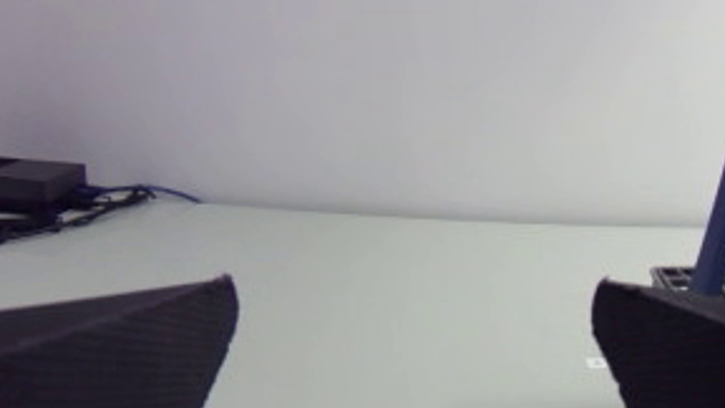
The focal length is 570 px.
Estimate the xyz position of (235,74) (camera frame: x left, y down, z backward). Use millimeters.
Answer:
(183, -181, -785)

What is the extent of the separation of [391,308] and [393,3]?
16.36 inches

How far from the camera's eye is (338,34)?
29.61 inches

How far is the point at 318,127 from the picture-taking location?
79.4cm

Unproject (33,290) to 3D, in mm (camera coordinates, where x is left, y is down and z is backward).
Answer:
(340, 96, -517)

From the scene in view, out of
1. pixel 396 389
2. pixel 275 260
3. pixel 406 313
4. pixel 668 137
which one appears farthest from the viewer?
pixel 668 137

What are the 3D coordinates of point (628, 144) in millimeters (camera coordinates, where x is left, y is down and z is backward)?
(-379, -80, -752)

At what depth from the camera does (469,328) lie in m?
0.499

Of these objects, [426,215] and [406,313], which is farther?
[426,215]

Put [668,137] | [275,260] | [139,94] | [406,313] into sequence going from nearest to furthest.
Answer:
[406,313]
[275,260]
[668,137]
[139,94]

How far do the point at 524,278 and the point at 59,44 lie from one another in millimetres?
770

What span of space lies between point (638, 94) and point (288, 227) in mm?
519

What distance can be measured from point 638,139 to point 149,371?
0.803 meters

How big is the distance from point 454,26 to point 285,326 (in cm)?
45.9

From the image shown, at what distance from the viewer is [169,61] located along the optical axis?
790mm

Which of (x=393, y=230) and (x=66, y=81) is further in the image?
(x=66, y=81)

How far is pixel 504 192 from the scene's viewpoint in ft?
2.603

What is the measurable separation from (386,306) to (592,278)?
0.238 meters

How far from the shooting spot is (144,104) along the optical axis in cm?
81.4

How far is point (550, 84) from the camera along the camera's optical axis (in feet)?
2.427

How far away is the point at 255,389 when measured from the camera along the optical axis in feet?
1.320

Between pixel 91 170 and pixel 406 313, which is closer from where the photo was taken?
pixel 406 313

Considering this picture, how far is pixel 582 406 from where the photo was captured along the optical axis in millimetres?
375
